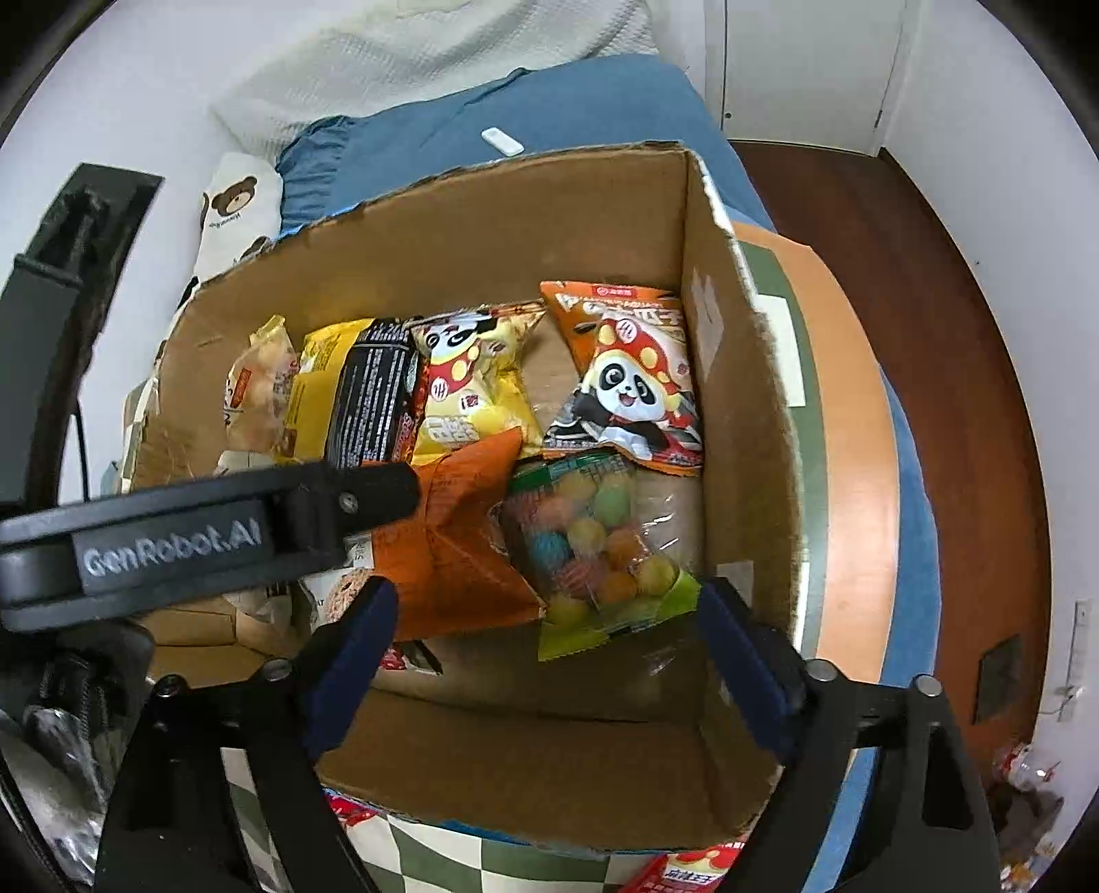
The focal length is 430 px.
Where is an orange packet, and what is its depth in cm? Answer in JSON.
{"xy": [468, 550], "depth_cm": 16.2}
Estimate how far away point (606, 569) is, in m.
0.172
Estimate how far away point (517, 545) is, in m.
0.186
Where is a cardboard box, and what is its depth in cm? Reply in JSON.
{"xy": [742, 440], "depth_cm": 13.2}
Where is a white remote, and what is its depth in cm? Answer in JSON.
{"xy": [502, 141], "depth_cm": 80.7}
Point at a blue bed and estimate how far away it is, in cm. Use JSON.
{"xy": [550, 117], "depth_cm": 79.7}
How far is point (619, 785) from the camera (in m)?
0.114
